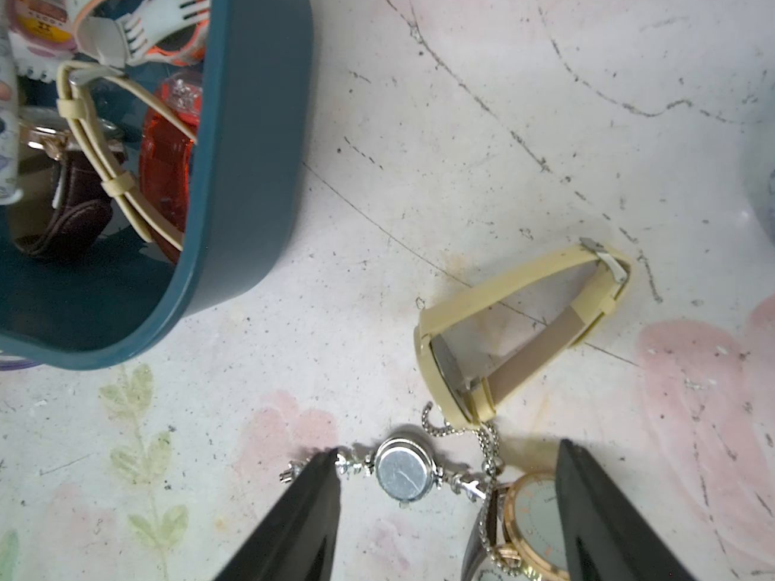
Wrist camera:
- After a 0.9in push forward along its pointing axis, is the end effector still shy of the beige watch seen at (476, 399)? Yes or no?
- yes
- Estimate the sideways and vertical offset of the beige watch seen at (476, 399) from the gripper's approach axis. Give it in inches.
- right by 0.4in, down by 1.0in
